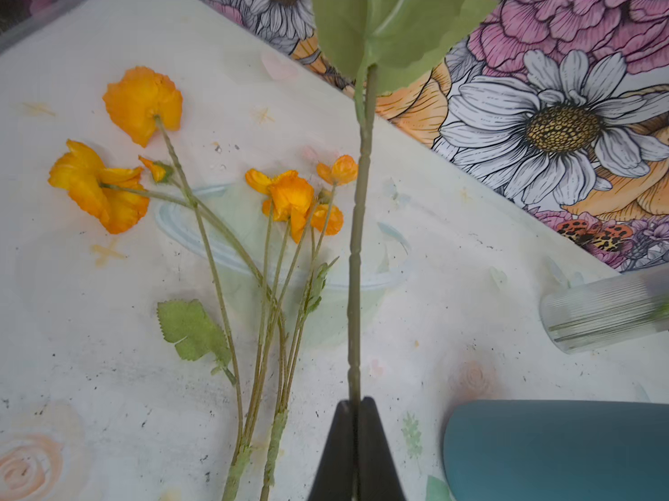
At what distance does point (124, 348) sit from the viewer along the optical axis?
0.23 metres

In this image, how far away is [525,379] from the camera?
37.8 centimetres

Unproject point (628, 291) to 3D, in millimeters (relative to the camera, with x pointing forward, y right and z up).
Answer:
(358, 375, -49)

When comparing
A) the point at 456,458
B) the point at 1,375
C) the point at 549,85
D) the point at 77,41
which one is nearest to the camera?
the point at 1,375

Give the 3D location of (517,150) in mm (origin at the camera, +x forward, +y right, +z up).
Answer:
(490, 312, 160)

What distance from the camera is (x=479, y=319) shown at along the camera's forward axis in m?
0.39

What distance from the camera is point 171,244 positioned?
10.72 inches

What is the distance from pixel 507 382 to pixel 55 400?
16.82 inches

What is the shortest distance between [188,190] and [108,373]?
152 mm

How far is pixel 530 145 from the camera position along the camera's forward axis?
18.75 inches

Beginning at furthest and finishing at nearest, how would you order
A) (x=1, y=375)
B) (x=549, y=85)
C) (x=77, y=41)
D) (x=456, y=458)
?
(x=549, y=85) → (x=77, y=41) → (x=456, y=458) → (x=1, y=375)

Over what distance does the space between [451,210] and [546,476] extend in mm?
329

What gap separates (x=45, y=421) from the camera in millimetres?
202

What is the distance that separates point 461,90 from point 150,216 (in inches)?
17.17

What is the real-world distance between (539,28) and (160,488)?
0.57 metres

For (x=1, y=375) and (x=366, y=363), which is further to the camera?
(x=366, y=363)

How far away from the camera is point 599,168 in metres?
0.47

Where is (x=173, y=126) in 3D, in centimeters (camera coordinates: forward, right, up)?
(29.9, -15.2, 11.1)

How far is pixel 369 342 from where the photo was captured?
31.0cm

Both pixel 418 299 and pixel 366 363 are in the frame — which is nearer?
pixel 366 363

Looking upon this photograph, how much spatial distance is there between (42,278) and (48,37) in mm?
229

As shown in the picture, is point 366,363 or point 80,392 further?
point 366,363

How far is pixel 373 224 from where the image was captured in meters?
0.38
